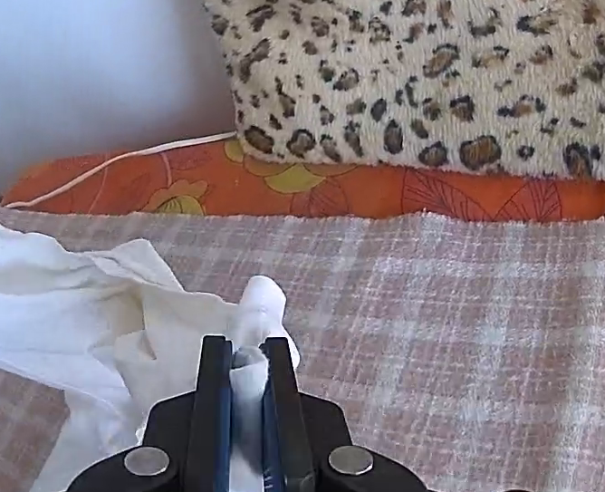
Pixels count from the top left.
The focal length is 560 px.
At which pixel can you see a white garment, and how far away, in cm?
[86, 299], 19 cm

